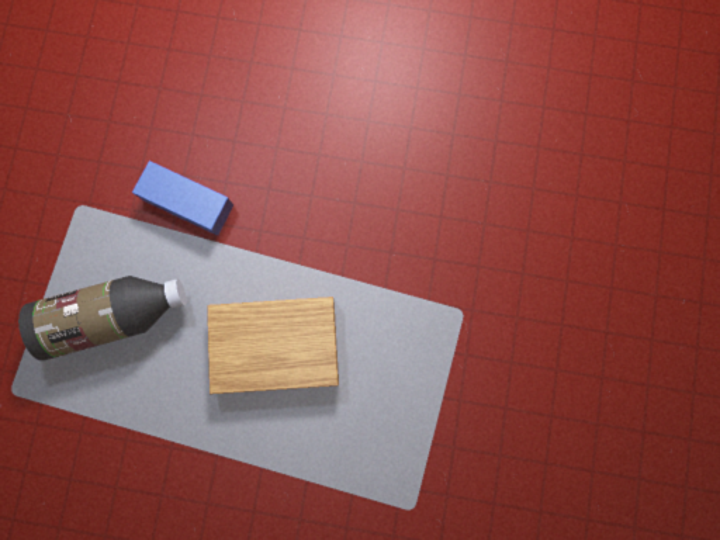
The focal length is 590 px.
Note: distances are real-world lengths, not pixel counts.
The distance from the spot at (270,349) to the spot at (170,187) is 8 in.
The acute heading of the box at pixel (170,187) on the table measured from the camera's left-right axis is 25 degrees.
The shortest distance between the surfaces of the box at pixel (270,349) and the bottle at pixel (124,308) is 1 in.
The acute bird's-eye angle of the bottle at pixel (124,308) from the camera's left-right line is 16 degrees.
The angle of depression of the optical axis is 81 degrees.
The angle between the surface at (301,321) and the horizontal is 0 degrees.
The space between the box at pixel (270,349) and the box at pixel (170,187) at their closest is 3 in.
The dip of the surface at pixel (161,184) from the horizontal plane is 0 degrees.
